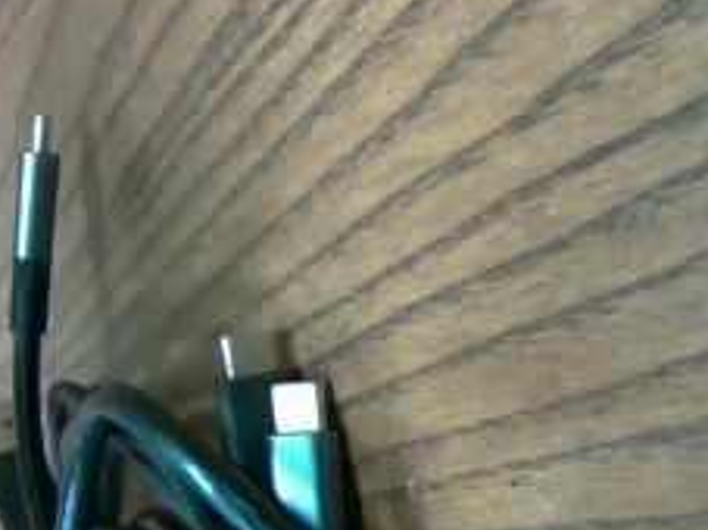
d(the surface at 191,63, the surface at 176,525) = 7.5cm
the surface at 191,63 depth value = 17.4cm
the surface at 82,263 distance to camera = 23.3cm
